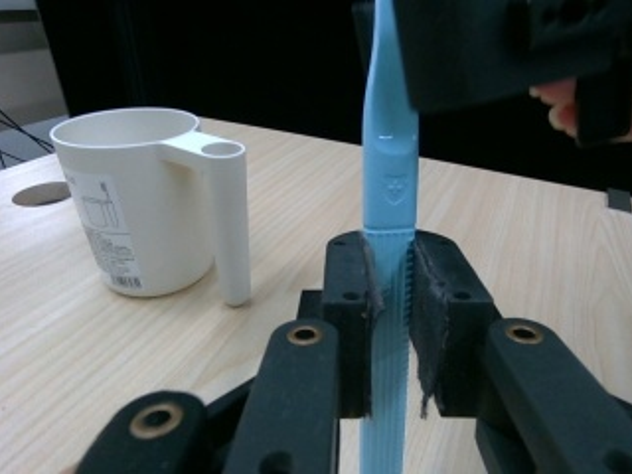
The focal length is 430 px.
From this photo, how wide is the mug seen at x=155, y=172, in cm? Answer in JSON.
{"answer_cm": 9.1}

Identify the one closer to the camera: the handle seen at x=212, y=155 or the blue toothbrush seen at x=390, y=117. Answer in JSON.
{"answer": "blue toothbrush"}

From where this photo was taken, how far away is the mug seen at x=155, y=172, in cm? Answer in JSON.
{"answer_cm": 21.6}

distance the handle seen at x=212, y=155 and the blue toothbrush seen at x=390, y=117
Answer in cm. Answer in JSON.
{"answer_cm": 15.4}

